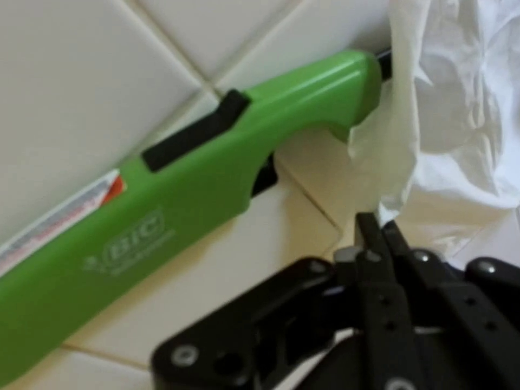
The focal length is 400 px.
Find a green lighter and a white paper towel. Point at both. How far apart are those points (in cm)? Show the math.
Green lighter: at (183, 179), depth ≈ 12.4 cm
White paper towel: at (475, 108), depth ≈ 16.3 cm
Gap across the image ≈ 11.2 cm
Depth gap = 16.3 - 12.4 = 3.9 cm
Distance = √(gap across the image² + depth gap²) = √(11.2² + 3.9²) = 11.9 cm
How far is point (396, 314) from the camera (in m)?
0.09
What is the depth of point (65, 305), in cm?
12.5
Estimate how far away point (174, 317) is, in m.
0.18
